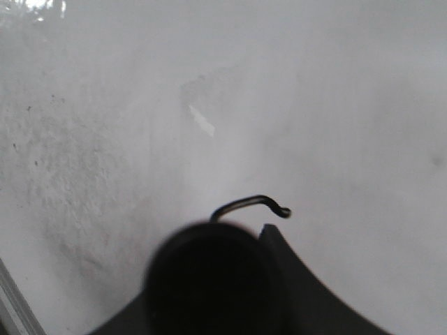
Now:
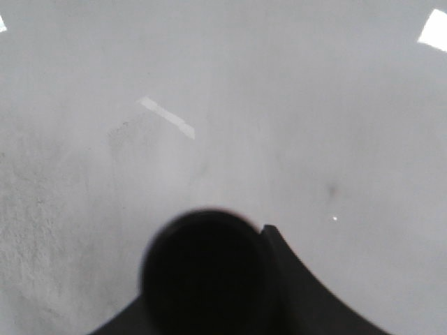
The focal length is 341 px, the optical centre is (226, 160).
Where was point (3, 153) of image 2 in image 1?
[63, 99]
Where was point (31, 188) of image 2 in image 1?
[89, 135]
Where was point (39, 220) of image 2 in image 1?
[94, 169]
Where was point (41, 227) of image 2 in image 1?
[95, 175]
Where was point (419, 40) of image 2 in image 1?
out of view
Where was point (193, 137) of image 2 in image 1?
[274, 96]
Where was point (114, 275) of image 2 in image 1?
[169, 231]
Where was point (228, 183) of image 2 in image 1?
[308, 146]
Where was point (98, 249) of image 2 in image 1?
[154, 203]
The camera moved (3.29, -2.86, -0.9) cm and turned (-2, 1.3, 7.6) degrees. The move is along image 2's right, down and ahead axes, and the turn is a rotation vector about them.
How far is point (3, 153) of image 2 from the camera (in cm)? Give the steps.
In image 1: (63, 99)
Lens distortion: small
Corrected for the turn = (63, 99) rotated by (2, -1.3, -7.6) degrees = (45, 109)
Disparity in y = 109 - 153 = -44 px
Pixels from centre = 109 - 160 = -51 px
Depth = (focal length · move down - pixels from centre · move ahead) / disparity = (341 · (-2.86) - (-51) · (-0.9)) / (-44) = (-975.26 - 45.9) / (-44) = -1021.16 / (-44) = 23.2 cm
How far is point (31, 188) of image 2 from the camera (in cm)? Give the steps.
In image 1: (89, 135)
Lens distortion: small
Corrected for the turn = (89, 135) rotated by (2, -1.3, -7.6) degrees = (77, 142)
Disparity in x = 77 - 31 = 46 px
Pixels from centre = 77 - 226 = -149 px
Depth = (focal length · move right - pixels from centre · move ahead) / disparity = (341 · 3.29 - (-149) · (-0.9)) / 46 = (1121.89 - 134.1) / 46 = 987.79 / 46 = 21.5 cm
